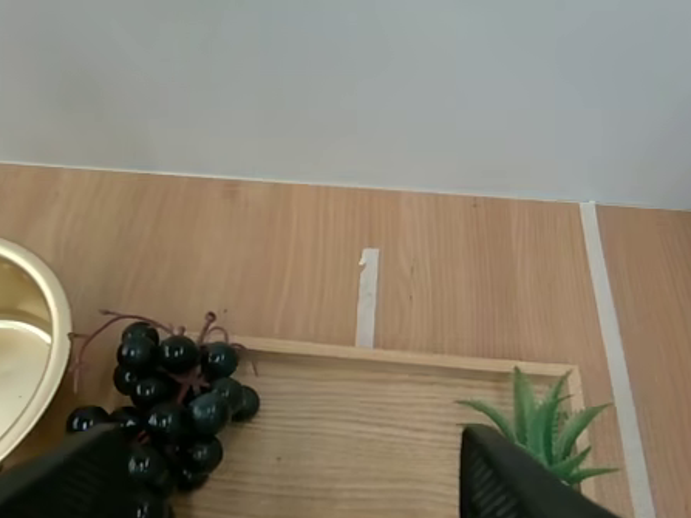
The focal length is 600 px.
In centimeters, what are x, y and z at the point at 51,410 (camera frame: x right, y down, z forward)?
(-16.2, 8.4, 32.8)

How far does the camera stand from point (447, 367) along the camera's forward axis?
13.87 inches

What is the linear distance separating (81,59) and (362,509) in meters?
0.33

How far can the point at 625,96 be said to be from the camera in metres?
0.38

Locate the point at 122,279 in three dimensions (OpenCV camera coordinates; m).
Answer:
(-0.153, 0.014, 0.416)

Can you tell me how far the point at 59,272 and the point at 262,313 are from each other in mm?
147

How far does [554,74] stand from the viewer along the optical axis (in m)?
0.37

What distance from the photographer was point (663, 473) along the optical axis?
336mm

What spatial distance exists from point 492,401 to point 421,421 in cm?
4.6

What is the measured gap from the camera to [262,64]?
0.38 metres

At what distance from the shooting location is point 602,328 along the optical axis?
1.288 ft

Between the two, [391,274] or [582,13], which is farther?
[391,274]

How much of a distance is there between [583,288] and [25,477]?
388mm

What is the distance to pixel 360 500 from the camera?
321mm

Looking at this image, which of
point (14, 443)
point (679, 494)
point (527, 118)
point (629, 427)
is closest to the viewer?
point (14, 443)

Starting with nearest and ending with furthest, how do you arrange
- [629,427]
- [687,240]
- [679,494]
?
[679,494] < [629,427] < [687,240]

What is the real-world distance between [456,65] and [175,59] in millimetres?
177

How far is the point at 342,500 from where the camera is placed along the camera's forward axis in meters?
0.32

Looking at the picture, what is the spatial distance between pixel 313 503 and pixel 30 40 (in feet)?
1.09

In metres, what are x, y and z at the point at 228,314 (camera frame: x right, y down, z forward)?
(-0.078, 0.037, 0.400)

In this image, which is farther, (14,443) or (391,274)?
(391,274)

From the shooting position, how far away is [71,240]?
43.6 cm

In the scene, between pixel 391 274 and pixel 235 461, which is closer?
pixel 235 461
